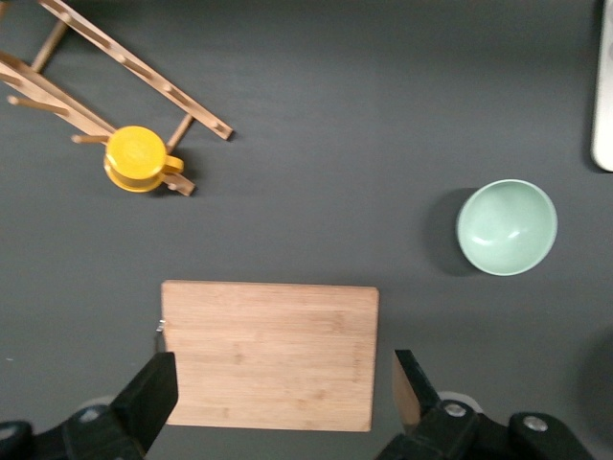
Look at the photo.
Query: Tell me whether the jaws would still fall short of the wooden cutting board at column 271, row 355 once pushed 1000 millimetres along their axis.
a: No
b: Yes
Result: a
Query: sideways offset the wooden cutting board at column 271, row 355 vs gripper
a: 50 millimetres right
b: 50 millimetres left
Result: b
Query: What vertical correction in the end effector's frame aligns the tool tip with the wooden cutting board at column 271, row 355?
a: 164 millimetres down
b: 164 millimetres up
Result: a
